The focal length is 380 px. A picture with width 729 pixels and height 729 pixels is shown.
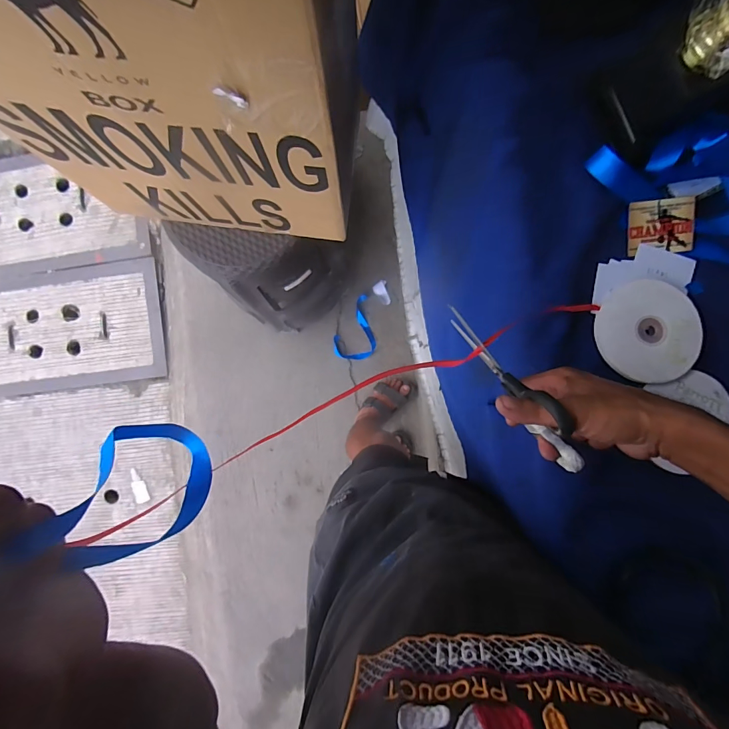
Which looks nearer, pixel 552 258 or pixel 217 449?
pixel 552 258

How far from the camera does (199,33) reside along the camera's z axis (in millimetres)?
310

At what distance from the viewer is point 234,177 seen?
0.527 m

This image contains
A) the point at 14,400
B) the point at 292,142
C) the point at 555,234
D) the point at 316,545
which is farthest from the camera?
the point at 14,400

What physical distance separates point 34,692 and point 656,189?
568 mm

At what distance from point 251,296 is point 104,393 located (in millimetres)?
988

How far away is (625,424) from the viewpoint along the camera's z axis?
11.21 inches

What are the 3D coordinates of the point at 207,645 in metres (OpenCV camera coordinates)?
(-0.544, 0.976, 1.314)

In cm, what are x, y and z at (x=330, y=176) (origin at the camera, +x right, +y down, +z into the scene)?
(-4.4, -24.9, 50.1)

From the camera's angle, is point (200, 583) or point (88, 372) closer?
point (200, 583)

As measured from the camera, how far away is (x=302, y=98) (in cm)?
37.0

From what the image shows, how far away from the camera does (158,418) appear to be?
1.457 metres

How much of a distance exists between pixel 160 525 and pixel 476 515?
1.453m

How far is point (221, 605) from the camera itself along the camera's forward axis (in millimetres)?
1254

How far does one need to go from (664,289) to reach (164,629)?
1.808m

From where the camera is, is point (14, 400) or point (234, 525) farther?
point (14, 400)

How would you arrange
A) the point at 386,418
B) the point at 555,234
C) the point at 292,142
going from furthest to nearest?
1. the point at 386,418
2. the point at 292,142
3. the point at 555,234

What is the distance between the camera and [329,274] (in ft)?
3.346

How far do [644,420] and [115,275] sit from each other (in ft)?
5.467

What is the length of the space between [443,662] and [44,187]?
6.148ft

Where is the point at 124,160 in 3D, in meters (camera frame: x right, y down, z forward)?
(-0.331, -0.280, 0.520)

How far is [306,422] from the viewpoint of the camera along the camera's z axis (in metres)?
1.312

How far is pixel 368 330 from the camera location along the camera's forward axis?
1.312m
